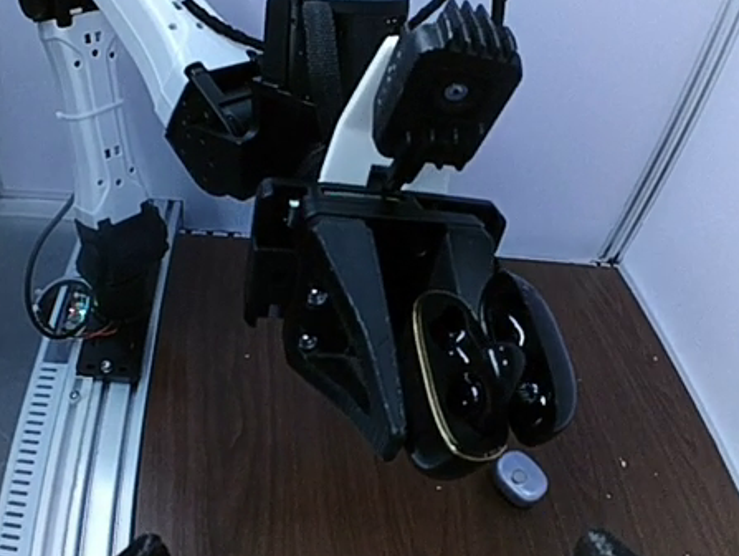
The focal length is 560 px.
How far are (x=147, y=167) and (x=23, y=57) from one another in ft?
0.754

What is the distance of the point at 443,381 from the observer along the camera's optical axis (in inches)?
5.84

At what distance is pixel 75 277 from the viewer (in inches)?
24.21

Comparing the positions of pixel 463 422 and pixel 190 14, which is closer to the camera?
pixel 463 422

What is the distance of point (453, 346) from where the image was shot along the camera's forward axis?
0.156m

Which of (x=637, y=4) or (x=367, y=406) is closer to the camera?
(x=367, y=406)

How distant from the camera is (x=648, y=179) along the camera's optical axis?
84.2cm

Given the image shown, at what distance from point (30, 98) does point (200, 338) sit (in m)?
0.394

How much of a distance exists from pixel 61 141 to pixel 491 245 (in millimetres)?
674

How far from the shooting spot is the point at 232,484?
0.485 meters

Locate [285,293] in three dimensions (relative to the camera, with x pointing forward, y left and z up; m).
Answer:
(0.219, 0.033, -0.006)

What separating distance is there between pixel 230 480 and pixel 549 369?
0.418 metres

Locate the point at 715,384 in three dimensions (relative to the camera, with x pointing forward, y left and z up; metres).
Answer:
(0.684, -0.491, -0.153)

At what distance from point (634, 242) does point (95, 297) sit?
0.830 metres

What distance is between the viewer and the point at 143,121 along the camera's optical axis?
0.662m

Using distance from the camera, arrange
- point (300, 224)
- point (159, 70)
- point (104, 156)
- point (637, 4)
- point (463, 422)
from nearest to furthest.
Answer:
point (463, 422) → point (300, 224) → point (159, 70) → point (104, 156) → point (637, 4)

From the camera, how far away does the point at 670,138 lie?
0.792 metres

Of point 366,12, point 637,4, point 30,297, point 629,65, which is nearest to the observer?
point 366,12

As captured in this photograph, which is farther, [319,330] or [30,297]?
[30,297]

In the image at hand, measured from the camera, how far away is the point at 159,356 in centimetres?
57.0

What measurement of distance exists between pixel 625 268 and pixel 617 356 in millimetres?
240

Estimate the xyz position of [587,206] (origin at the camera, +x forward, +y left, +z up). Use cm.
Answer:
(88.0, -36.3, 11.9)

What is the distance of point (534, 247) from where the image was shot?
92.4cm
